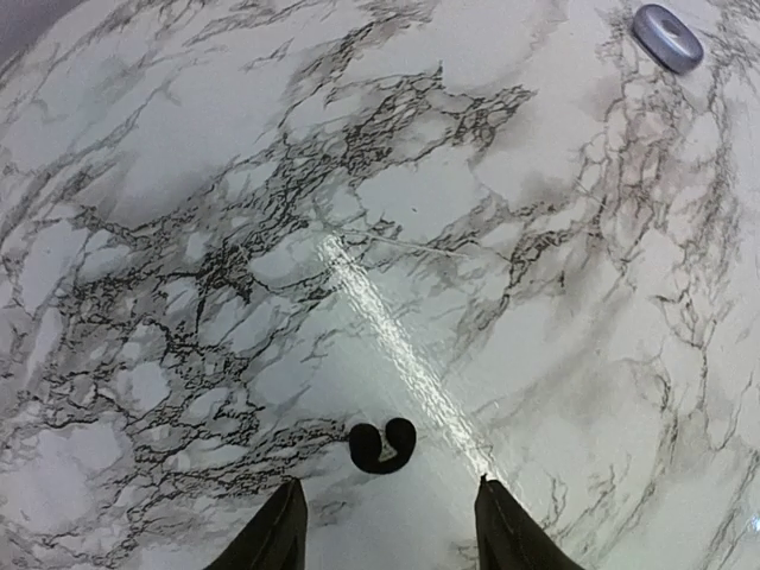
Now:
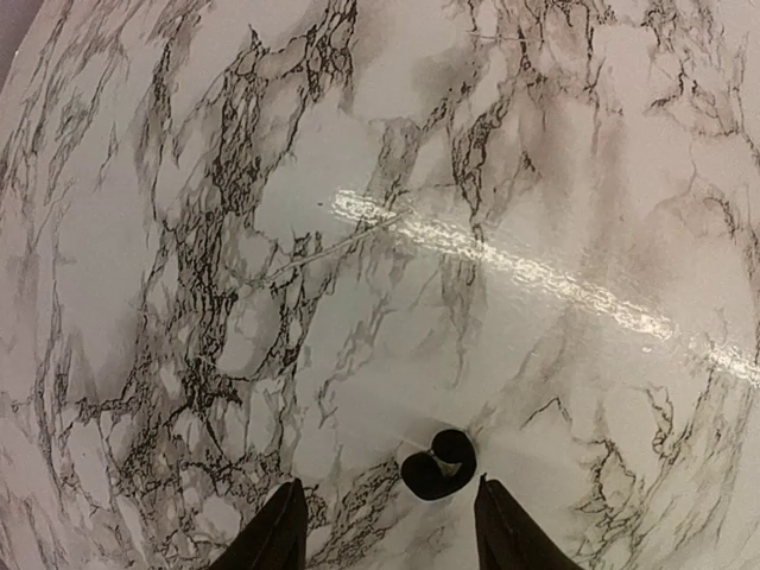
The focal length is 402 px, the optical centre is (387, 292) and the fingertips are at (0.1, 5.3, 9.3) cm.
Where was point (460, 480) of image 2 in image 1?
[387, 467]
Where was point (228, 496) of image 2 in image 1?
[169, 371]
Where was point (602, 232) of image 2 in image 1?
[581, 352]
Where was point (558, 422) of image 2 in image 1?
[484, 464]
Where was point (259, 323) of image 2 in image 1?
[310, 255]
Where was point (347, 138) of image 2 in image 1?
[460, 183]
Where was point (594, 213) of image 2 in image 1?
[583, 337]
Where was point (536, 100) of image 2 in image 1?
[588, 246]
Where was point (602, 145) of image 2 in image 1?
[612, 300]
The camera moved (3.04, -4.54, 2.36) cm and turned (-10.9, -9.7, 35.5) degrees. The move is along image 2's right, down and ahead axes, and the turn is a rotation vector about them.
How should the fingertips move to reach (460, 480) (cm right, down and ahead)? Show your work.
Same point in image 1: (387, 467)
Lens distortion: large, but it has little effect on this depth
Without the rotation = (387, 467) rotated by (10.9, 9.7, -35.5) degrees = (527, 339)
Parallax in y = 339 - 480 = -141 px
Pixels from centre = 339 - 292 = 47 px
Depth = (focal length × move down - pixels from centre × move ahead) / parallax = (402 × (-4.54) - 47 × 2.36) / (-141) = (-1825.08 - 110.92) / (-141) = -1936 / (-141) = 13.7 cm
Right of the camera ≈ 2.7 cm
Down from the camera ≈ 6.9 cm
From the fingertips = (right, down, depth) - fingertips = (2.7, 6.9, 13.7) - (0.1, 5.3, 9.3) = (2.6, 1.6, 4.4) cm
Is that point where the fingertips would close? no
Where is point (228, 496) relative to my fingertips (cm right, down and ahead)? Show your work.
Same point in image 1: (169, 371)
Lens distortion: too large to triangulate
Estimated depth ≈ 15.4 cm
Right of the camera ≈ -7.1 cm
Down from the camera ≈ 9.1 cm
From the fingertips = (right, down, depth) - fingertips = (-7.1, 9.1, 15.4) - (0.1, 5.3, 9.3) = (-7.2, 3.8, 6.1) cm
Is that point where the fingertips would close? no
